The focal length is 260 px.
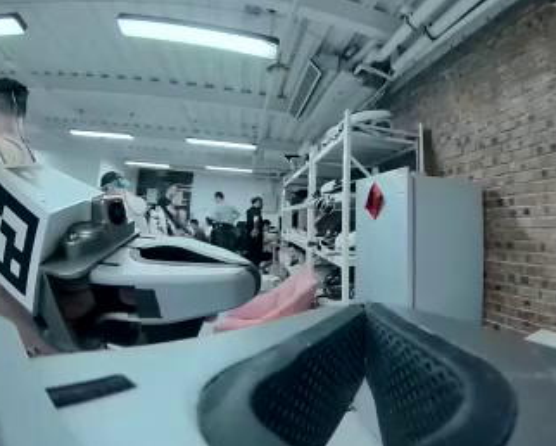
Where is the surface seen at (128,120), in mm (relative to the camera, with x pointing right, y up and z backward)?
(-2879, 1769, -4659)

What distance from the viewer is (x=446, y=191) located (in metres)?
1.08

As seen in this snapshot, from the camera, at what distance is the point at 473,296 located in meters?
1.14

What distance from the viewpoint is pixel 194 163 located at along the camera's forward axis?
5064 millimetres

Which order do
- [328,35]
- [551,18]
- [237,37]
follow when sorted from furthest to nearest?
[328,35] > [237,37] > [551,18]

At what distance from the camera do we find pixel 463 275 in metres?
1.12

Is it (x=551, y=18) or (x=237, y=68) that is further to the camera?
(x=237, y=68)

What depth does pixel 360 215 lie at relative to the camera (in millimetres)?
1492

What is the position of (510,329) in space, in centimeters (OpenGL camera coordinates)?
(116.8, -64.0, -101.9)

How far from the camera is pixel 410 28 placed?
4.038ft

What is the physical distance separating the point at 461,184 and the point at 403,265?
54.7 cm

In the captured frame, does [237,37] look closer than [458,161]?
No

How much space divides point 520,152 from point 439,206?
1.826ft

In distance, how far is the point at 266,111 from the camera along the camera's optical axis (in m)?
3.50

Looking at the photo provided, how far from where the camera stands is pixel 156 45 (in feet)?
8.27

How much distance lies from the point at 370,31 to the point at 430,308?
196.9cm

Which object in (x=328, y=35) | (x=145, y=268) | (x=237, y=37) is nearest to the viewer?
(x=145, y=268)

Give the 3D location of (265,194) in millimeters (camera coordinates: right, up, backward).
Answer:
(-269, 564, -5369)

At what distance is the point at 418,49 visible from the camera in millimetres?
1388

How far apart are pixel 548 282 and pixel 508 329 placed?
0.37 meters

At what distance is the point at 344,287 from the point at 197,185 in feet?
14.53

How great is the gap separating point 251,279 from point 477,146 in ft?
5.41

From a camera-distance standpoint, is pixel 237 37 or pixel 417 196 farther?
pixel 237 37
